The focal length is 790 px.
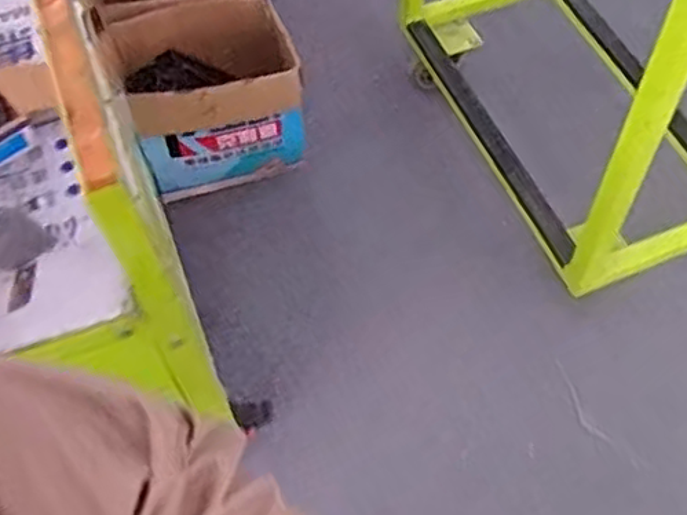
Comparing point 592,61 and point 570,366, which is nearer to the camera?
point 570,366

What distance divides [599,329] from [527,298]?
0.161 m

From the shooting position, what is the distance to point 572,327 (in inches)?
60.86

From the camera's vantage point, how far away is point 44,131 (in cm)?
109.2

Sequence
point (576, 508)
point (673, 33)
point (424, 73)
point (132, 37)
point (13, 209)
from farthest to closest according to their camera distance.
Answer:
point (424, 73)
point (132, 37)
point (576, 508)
point (13, 209)
point (673, 33)

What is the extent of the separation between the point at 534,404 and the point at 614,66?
0.922 m

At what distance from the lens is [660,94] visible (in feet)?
3.292

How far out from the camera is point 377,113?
214.4 centimetres

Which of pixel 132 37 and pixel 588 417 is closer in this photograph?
pixel 588 417

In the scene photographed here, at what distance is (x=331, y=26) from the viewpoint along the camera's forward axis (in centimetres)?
216.2

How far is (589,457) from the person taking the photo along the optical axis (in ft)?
4.815

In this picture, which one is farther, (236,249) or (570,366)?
(236,249)

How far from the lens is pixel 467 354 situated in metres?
1.638

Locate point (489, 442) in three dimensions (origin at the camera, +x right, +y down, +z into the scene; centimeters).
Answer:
(28.7, 36.1, 153.5)

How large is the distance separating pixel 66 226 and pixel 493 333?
92.3cm

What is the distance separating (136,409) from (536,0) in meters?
1.780

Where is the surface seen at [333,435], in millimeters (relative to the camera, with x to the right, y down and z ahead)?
(-17, 353, 1576)

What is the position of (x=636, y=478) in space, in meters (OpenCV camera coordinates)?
(0.538, 0.405, 1.425)

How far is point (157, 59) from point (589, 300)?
1043 millimetres

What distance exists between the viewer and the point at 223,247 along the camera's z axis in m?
1.801

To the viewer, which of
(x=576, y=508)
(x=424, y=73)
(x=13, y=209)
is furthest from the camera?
(x=424, y=73)

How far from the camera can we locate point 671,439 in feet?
4.655

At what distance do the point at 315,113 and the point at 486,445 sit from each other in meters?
1.099
